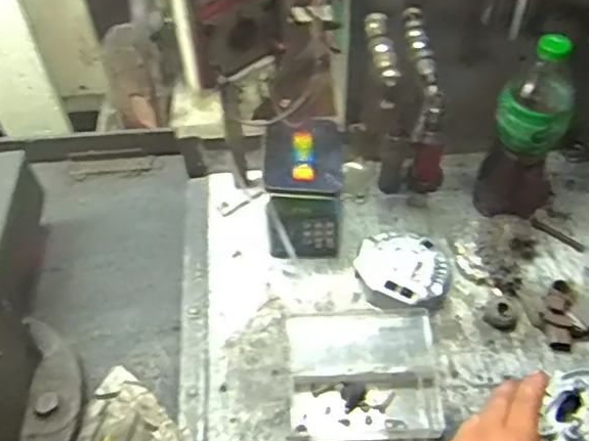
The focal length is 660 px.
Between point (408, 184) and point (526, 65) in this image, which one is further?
point (408, 184)

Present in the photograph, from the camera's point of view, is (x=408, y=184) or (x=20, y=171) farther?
(x=408, y=184)

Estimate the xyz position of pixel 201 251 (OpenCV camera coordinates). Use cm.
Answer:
(-12.3, 4.0, 87.1)

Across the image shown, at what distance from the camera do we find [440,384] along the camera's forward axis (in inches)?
29.31

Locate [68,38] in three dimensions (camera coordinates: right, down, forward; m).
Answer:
(-0.467, -0.376, 1.331)

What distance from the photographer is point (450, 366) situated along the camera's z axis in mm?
758

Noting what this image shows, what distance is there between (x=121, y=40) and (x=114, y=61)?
6.2 cm

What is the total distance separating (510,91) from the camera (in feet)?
2.435

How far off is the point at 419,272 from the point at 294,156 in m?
0.204

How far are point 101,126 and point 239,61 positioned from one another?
844mm

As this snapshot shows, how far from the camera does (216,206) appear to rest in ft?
2.972

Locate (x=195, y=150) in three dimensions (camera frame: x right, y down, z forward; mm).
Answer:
(-140, -98, 920)

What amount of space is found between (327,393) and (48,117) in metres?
0.668

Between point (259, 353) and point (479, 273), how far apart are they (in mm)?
283

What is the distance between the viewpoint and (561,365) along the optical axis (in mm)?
754

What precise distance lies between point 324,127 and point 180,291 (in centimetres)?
28.0

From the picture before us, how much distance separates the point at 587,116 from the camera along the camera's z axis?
3.027 feet

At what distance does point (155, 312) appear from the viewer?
0.850m

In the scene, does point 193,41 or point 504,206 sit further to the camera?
point 504,206

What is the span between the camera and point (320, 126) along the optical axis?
0.833 m

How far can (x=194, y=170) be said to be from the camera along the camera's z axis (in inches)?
36.98

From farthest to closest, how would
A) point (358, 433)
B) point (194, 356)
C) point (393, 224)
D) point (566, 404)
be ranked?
point (393, 224) > point (194, 356) > point (358, 433) > point (566, 404)

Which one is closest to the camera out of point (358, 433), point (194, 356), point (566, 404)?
point (566, 404)
